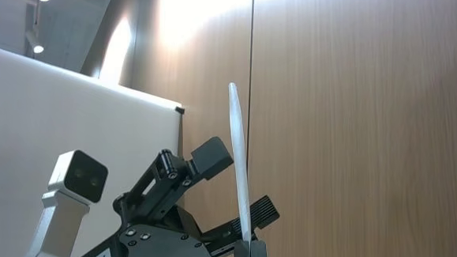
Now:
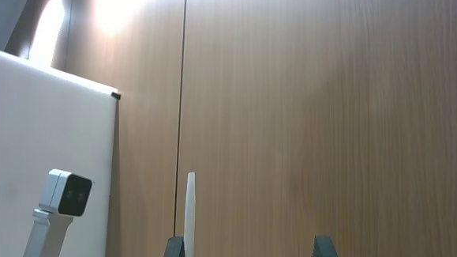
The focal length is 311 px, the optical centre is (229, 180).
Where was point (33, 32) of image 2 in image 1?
[103, 56]
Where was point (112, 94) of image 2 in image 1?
[176, 109]
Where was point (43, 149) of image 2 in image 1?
[111, 165]
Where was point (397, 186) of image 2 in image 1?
out of view
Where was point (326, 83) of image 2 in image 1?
[438, 83]
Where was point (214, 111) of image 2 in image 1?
[288, 122]
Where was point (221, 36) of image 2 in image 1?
[295, 41]
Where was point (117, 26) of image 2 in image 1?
[181, 42]
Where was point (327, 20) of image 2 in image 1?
[438, 7]
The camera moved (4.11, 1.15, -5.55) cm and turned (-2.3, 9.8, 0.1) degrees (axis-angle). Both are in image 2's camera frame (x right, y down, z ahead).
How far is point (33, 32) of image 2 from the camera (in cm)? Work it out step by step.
In image 1: (103, 56)
Lens distortion: small
With the camera's turn undone = (103, 56) rotated by (2.3, -9.8, -0.1) degrees = (32, 29)
Shift in y = 29 − 32 = -3 px, too small to triangulate
Depth by eye ≈ 225.3 cm
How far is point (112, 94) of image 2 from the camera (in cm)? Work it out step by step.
In image 1: (176, 109)
Lens distortion: small
With the camera's turn undone = (176, 109) rotated by (2.3, -9.8, -0.1) degrees = (118, 92)
Shift in x = 118 − 112 = 6 px, too small to triangulate
Depth by eye ≈ 96.4 cm
